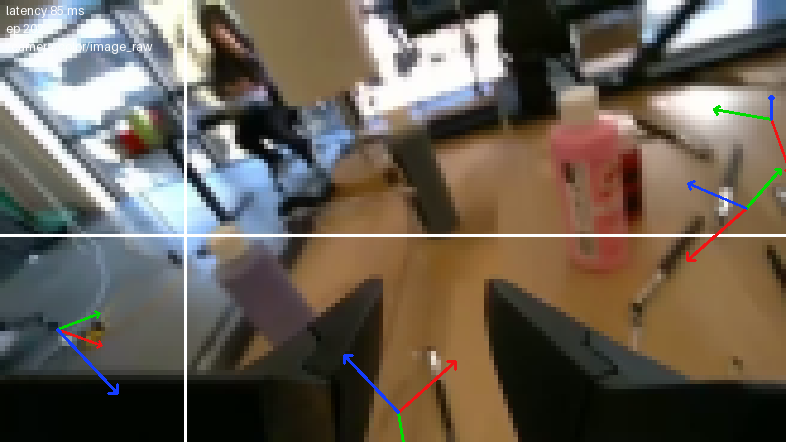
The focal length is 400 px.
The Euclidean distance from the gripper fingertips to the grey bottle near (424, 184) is thirty-five centimetres.
